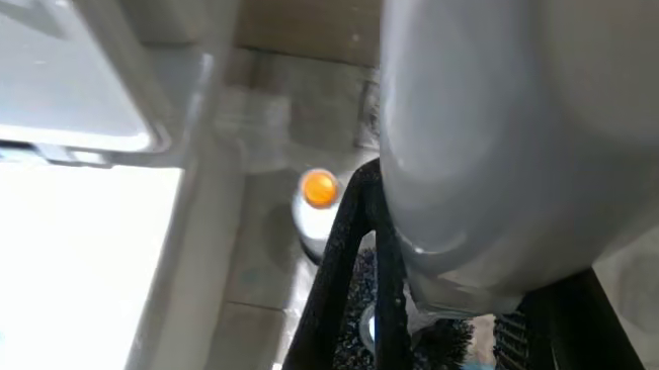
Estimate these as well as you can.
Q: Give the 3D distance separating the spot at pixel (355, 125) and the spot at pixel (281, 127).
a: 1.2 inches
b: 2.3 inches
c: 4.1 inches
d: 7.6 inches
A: c: 4.1 inches
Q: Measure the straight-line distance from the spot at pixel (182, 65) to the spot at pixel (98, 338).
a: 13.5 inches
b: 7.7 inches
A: b: 7.7 inches
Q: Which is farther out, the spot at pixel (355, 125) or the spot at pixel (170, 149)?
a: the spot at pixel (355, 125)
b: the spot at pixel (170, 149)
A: a: the spot at pixel (355, 125)
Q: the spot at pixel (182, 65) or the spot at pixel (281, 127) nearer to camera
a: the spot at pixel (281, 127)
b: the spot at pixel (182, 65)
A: b: the spot at pixel (182, 65)
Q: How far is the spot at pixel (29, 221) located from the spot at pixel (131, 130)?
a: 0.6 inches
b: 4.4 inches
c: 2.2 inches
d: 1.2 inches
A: b: 4.4 inches
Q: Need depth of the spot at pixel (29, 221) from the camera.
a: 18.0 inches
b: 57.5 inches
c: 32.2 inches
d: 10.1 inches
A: a: 18.0 inches
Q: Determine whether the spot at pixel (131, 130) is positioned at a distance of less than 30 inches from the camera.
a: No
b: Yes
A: b: Yes
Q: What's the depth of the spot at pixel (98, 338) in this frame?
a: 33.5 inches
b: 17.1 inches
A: b: 17.1 inches
